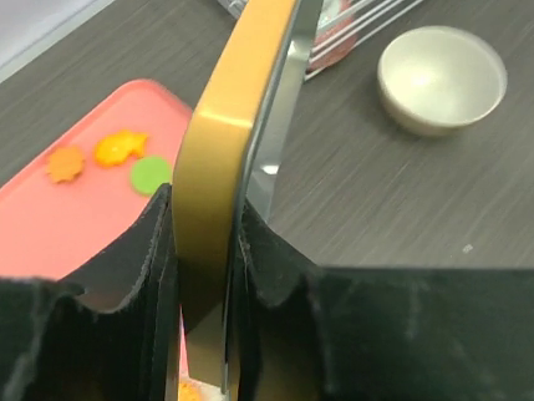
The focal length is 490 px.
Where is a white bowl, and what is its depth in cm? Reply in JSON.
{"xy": [442, 77], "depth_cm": 52.4}
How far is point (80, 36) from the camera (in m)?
0.631
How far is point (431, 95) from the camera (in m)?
0.527
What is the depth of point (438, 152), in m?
0.504
